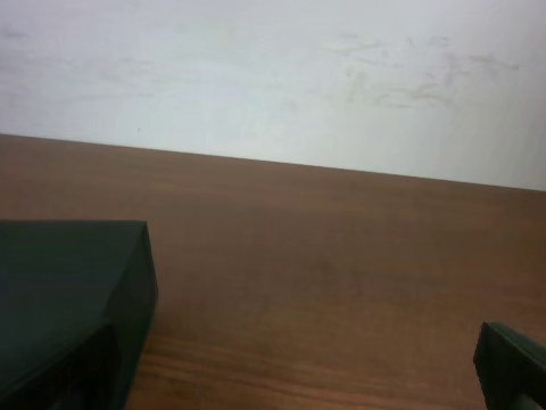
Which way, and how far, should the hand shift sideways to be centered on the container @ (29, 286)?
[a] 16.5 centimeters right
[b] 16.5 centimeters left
b
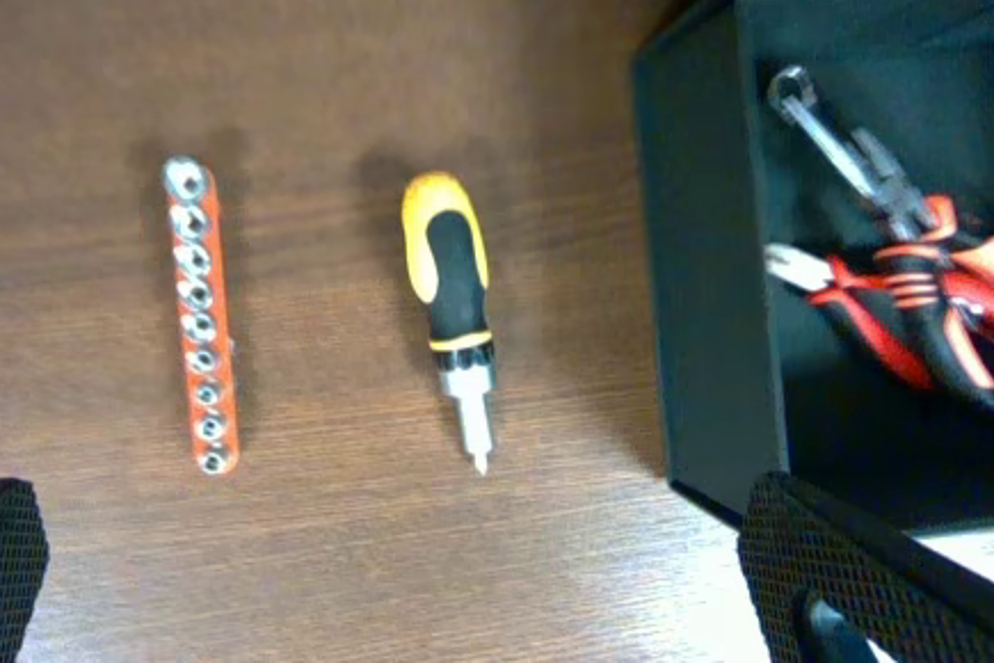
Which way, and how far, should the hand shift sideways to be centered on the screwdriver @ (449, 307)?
2.0 centimeters right
